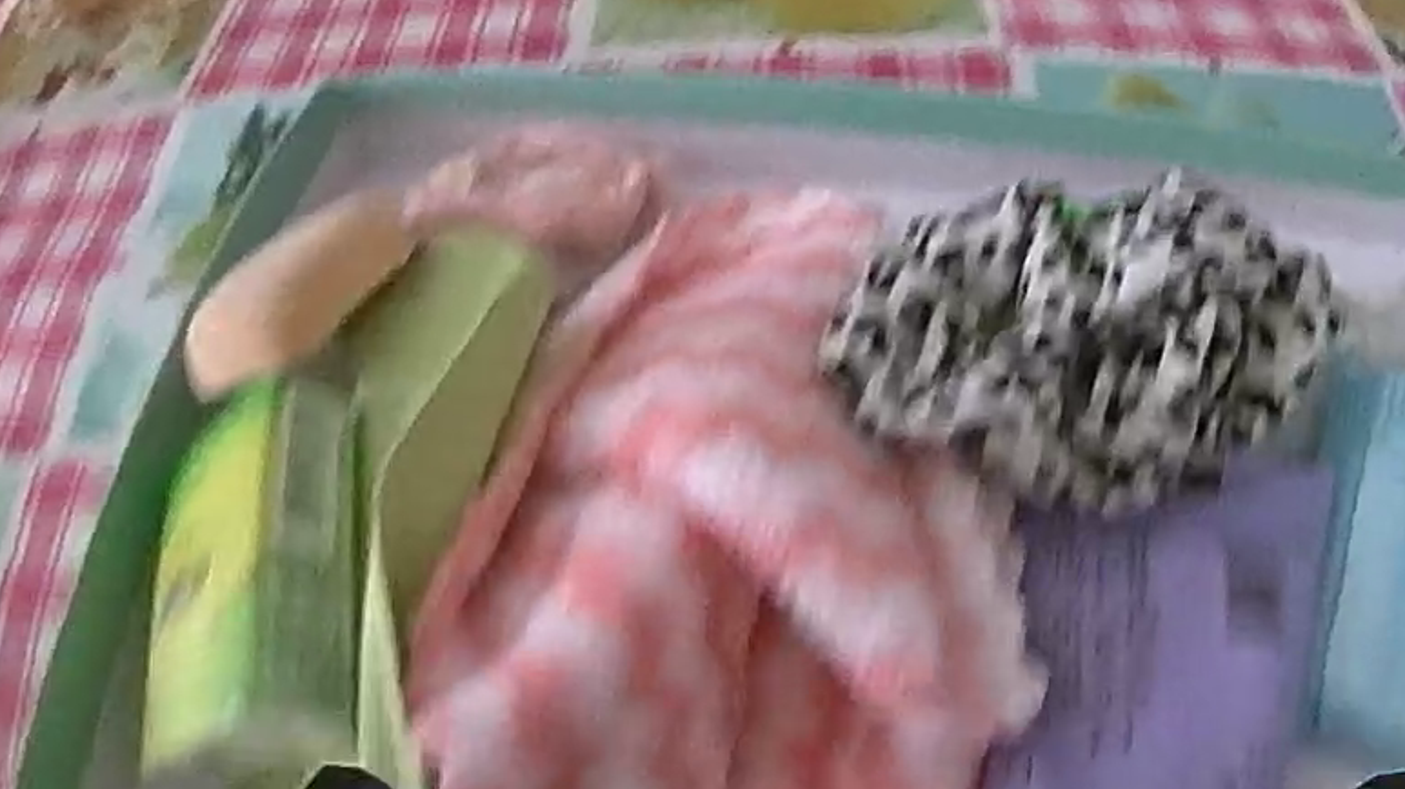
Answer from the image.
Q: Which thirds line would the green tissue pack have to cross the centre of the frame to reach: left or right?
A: right
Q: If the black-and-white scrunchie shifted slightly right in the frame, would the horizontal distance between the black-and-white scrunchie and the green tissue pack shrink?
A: no
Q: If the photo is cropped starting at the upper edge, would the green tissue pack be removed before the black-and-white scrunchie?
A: no
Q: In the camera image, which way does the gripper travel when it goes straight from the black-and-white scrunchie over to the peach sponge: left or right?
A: left
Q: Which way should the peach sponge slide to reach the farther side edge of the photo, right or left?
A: right
